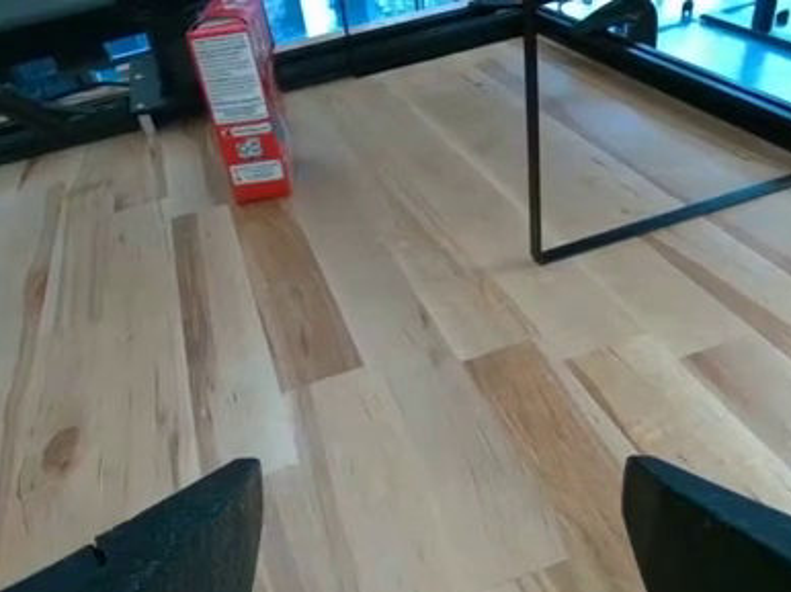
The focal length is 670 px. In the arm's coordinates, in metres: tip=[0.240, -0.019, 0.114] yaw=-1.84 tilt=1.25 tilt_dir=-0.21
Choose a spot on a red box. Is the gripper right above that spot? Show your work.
Red box: pixel (232, 44)
Going straight down, the gripper lands: below the picture
Offset right in the picture ≈ -0.115 m
Offset up in the picture ≈ 0.385 m
Picture right, in the arm's axes = (cos(yaw), sin(yaw)) = (cos(-1.84), sin(-1.84)) = (-0.266, -0.964)
Picture up, in the arm's axes = (-sin(yaw), cos(yaw)) = (0.964, -0.266)
Move = offset right · picture right + offset up · picture up = -0.115 · (-0.266, -0.964) + 0.385 · (0.964, -0.266) = (0.402, 0.008) m
Goal = tip + move = (0.240, -0.019) + (0.402, 0.008) = (0.642, -0.011) m
Distance to move = √(0.402² + 0.008²) = 0.402 m
Lined up (within 0.02 m)? 0.402 ≥ 0.02, so no
